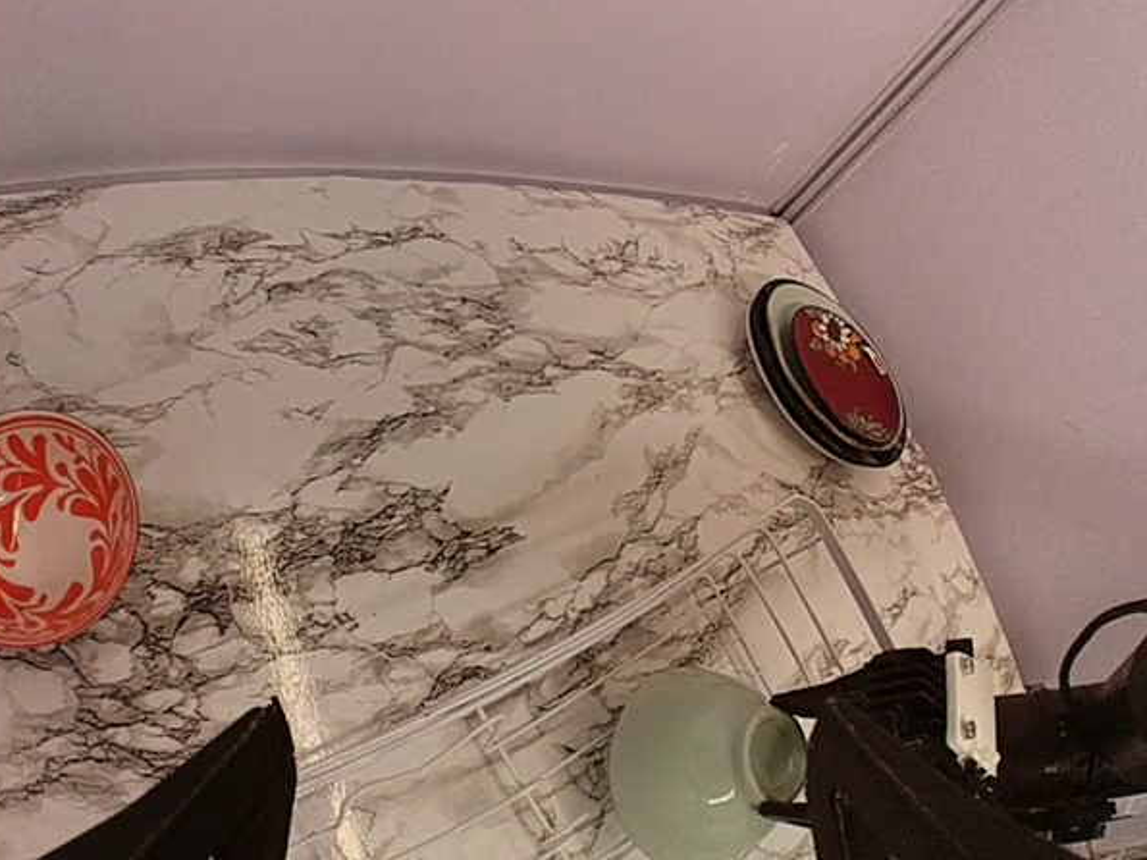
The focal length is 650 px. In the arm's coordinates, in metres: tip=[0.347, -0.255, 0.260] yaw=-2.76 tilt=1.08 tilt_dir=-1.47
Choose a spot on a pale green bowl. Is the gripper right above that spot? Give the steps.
Pale green bowl: pixel (704, 749)
Where the gripper would land: (319, 762)
Offset right in the image ≈ 0.167 m
Offset up in the image ≈ 0.008 m
Image right, in the arm's axes = (cos(yaw), sin(yaw)) = (cos(-2.76), sin(-2.76)) = (-0.928, -0.372)
Image up, in the arm's axes = (-sin(yaw), cos(yaw)) = (0.372, -0.928)
Move = offset right · image right + offset up · image up = 0.167 · (-0.928, -0.372) + 0.008 · (0.372, -0.928) = (-0.152, -0.070) m
New position = tip + move = (0.347, -0.255) + (-0.152, -0.070) = (0.195, -0.325) m
Distance to move = √((-0.152)² + (-0.070)²) = 0.167 m
Lined up (within 0.02 m)? 0.167 ≥ 0.02, so no
